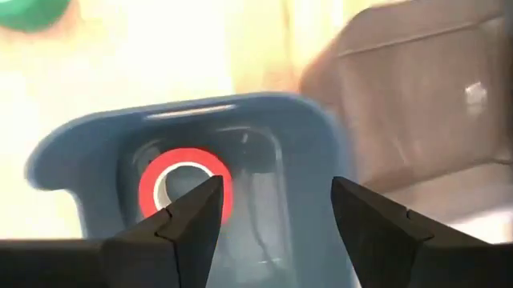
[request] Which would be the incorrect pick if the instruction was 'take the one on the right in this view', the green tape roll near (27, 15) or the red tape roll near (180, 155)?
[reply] the green tape roll
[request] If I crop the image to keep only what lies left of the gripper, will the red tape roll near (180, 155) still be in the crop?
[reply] yes
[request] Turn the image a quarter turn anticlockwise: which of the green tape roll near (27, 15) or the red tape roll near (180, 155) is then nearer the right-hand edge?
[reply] the red tape roll
